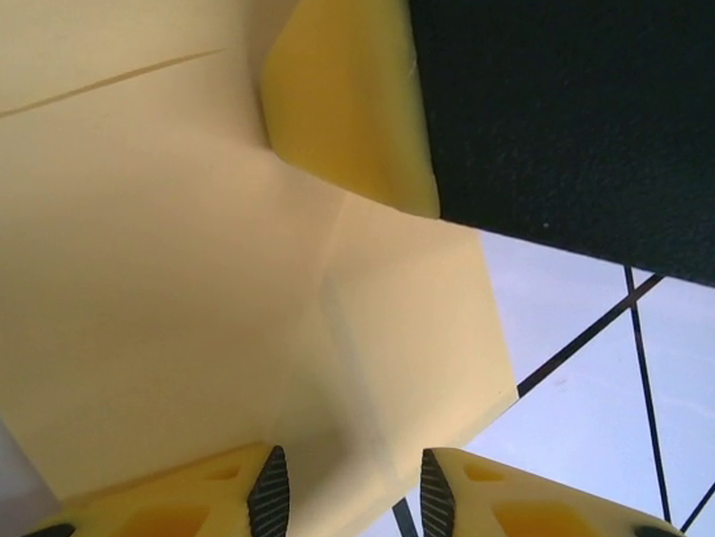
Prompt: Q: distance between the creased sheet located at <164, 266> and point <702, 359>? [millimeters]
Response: Approx. 197 millimeters

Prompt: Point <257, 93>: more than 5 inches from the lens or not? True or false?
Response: False

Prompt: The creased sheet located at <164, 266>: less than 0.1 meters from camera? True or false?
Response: True

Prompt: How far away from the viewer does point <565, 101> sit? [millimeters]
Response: Approx. 49 millimeters

